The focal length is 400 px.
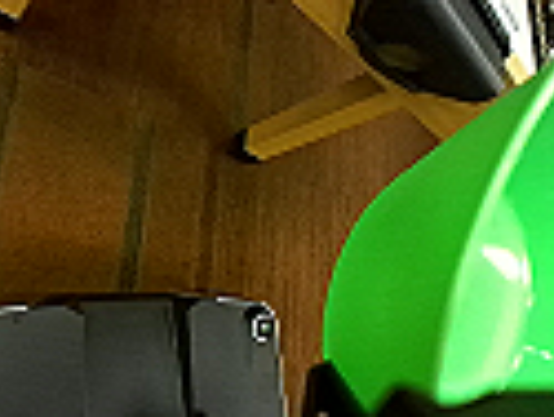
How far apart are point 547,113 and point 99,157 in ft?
3.097

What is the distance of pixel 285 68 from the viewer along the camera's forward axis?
4.785ft

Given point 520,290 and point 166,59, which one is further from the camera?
point 166,59

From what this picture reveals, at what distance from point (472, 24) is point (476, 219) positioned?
0.422m

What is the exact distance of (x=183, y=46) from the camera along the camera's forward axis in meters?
1.164

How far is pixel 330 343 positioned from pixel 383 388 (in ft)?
0.102

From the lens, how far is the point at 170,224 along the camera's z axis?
1.046 metres

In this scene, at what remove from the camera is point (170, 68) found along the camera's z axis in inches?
43.99

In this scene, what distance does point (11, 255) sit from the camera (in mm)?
785

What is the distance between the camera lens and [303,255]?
1.397 meters

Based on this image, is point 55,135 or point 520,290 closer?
point 520,290

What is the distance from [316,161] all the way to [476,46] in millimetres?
1081

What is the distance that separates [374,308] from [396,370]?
20 millimetres

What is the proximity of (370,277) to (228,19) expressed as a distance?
4.401 ft

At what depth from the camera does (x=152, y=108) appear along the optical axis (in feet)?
3.478

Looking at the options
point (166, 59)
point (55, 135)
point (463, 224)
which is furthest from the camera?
point (166, 59)

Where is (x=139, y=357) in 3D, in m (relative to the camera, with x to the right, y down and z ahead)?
(-0.241, 0.261, 0.700)

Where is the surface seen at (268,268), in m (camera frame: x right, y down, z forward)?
(-0.029, 0.189, 1.270)

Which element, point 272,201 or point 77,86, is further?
point 272,201

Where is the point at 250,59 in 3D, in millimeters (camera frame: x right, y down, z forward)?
(-90, -497, 1344)

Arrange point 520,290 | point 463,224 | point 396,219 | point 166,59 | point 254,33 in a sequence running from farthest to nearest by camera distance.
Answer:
point 254,33, point 166,59, point 520,290, point 396,219, point 463,224

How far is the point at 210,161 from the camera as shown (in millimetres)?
1172

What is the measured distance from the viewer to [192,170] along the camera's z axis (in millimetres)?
1120
